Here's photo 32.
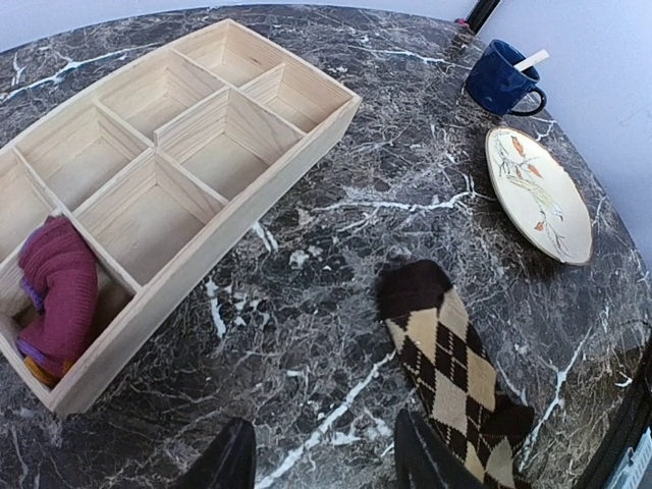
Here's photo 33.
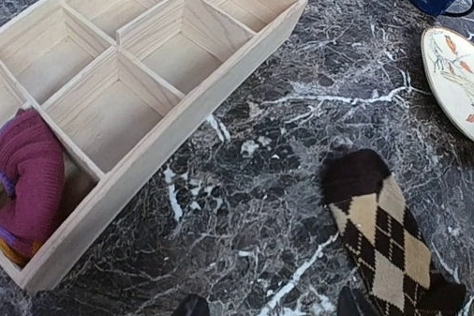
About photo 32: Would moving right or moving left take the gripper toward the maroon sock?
Left.
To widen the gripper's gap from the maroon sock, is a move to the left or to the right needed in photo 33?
Right.
